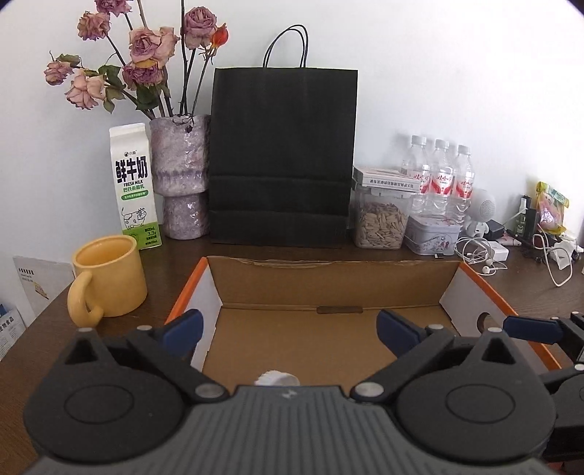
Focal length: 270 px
How far is the yellow mug at 109,275 located from point 212,47 in centimetres? Just the number.
31.5
For this image, determine the depth of the milk carton. Answer in centimetres. Just the number.
41.4
At which pixel can you see the black paper bag, and how far away, in centimetres?
281,156, 45.2 cm
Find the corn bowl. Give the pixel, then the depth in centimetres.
Not in view.
